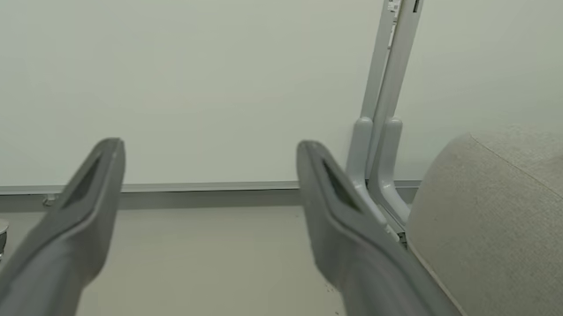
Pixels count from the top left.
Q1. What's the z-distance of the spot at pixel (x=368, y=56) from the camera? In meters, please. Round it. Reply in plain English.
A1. From the lens, the spot at pixel (x=368, y=56) is about 0.91 m away.

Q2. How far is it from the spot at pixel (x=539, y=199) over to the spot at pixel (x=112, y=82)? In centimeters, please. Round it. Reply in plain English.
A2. The 3D distance between the spot at pixel (x=539, y=199) and the spot at pixel (x=112, y=82) comes to 68 cm.

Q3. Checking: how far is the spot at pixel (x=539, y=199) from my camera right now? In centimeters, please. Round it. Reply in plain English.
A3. The depth of the spot at pixel (x=539, y=199) is 59 cm.

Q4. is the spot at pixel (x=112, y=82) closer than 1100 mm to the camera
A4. Yes.

